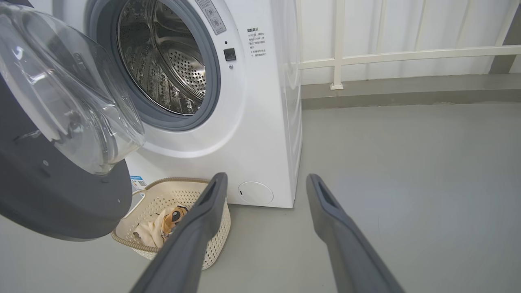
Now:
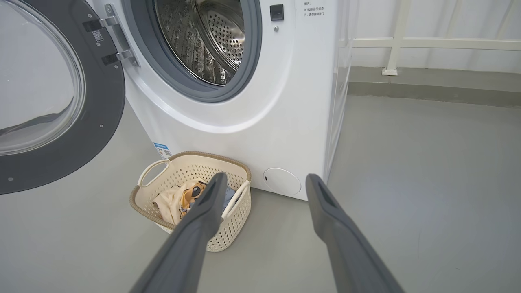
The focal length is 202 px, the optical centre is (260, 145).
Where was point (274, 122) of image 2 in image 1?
[241, 141]
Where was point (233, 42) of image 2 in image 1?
[195, 74]
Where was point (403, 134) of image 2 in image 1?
[354, 138]
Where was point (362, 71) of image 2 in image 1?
[313, 88]
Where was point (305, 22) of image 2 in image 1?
[253, 61]
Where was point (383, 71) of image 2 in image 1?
[331, 87]
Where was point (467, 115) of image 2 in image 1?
[403, 115]
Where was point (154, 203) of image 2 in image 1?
[134, 234]
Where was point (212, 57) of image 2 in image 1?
[177, 90]
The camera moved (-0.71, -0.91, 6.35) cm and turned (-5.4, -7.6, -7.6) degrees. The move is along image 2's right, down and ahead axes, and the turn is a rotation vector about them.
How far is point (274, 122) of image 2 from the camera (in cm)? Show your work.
Match in image 1: (241, 141)
Lens distortion: small
Corrected for the turn = (241, 141) rotated by (5.4, 7.6, 7.6) degrees = (270, 121)
Disparity in x = 270 - 274 = -4 px, too small to triangulate
Estimated depth ~ 42.6 cm
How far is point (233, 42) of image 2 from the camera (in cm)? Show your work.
Match in image 1: (195, 74)
Lens distortion: small
Corrected for the turn = (195, 74) rotated by (5.4, 7.6, 7.6) degrees = (233, 48)
Disparity in y = 48 - 42 = 6 px, too small to triangulate
Estimated depth ~ 66.5 cm
